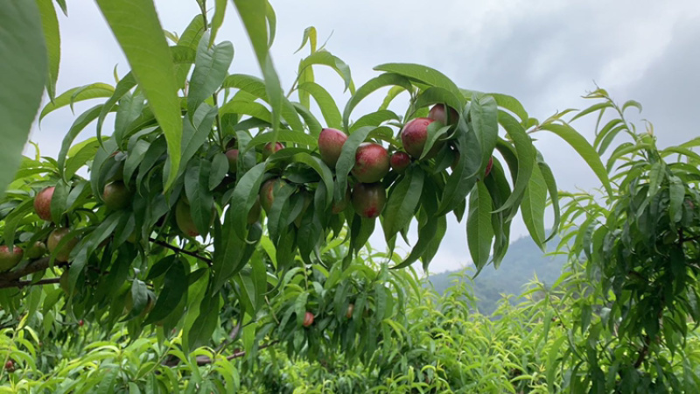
Q1. How far does the green leaf at (521, 158) lie from the point of view of this shot (centimeters)?
A1. 86.8 centimeters.

